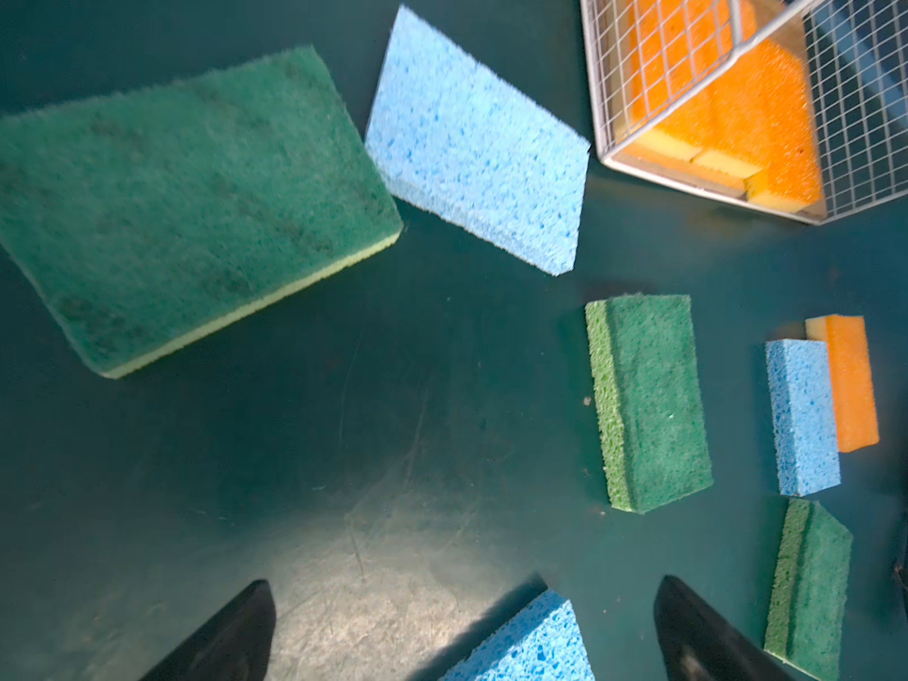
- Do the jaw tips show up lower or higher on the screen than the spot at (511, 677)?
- Higher
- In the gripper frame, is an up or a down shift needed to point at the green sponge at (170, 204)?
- Up
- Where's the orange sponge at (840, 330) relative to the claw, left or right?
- Right
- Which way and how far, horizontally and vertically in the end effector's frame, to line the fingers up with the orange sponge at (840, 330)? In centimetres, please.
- Right 33.4 cm, then down 4.1 cm
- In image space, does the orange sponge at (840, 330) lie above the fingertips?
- Yes
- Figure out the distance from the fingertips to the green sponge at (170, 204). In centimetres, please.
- 14.0 cm
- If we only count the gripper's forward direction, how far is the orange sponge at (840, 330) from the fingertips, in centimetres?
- 25.4 cm
